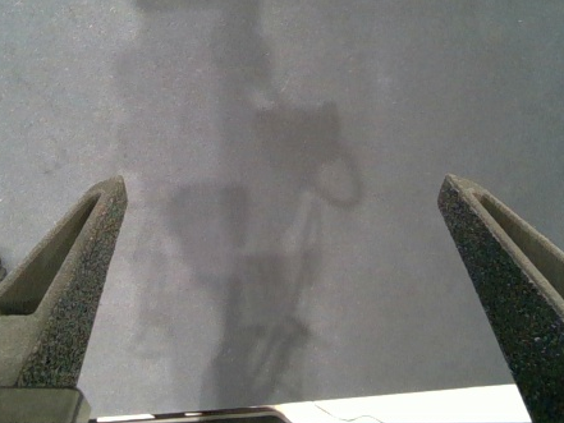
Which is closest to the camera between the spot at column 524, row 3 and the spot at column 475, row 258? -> The spot at column 475, row 258.
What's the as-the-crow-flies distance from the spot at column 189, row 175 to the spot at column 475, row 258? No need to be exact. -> About 18 centimeters.
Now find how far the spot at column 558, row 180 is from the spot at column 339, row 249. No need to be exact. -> About 16 centimeters.
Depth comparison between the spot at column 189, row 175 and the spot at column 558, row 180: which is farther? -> The spot at column 558, row 180.
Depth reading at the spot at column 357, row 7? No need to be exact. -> About 23 centimeters.
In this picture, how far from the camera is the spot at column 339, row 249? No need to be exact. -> About 30 centimeters.
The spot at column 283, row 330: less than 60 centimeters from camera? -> Yes.
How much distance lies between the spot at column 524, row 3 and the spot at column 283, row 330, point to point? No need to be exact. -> About 26 centimeters.
